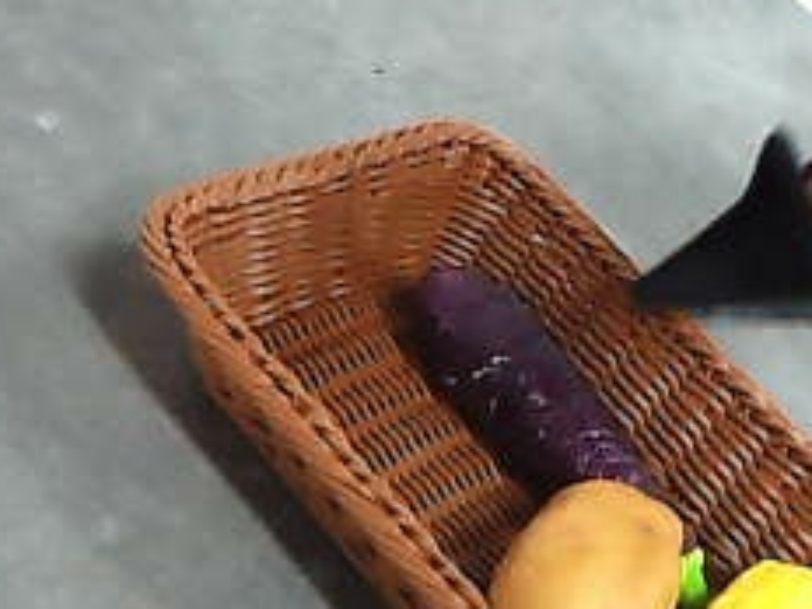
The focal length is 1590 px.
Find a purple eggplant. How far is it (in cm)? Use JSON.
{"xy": [488, 351], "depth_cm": 59.6}
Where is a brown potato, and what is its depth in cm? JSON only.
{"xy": [589, 575], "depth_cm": 50.2}
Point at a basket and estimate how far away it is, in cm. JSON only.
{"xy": [285, 260], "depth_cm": 58.8}
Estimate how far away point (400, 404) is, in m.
0.603
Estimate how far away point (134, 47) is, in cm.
70.5
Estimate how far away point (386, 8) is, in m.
0.812
